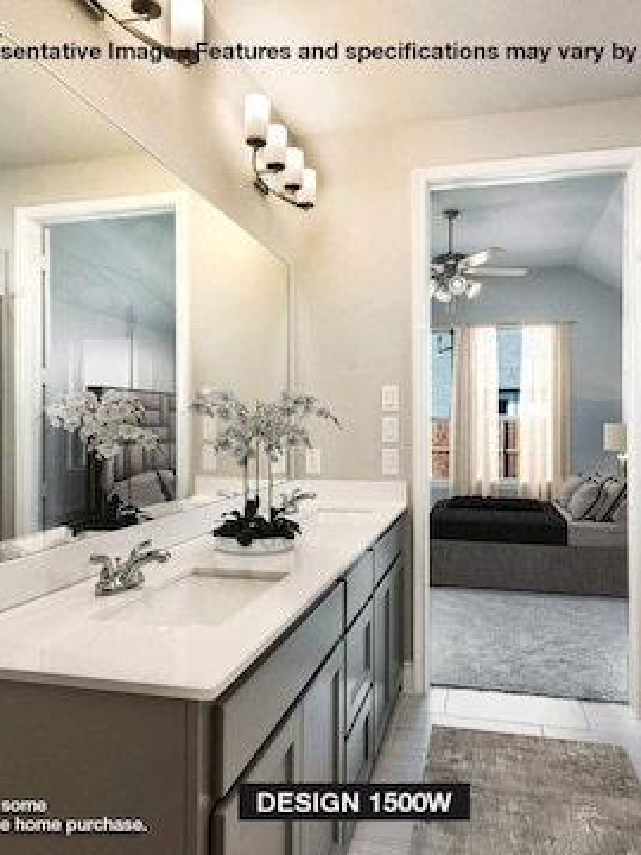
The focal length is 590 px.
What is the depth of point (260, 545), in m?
1.831
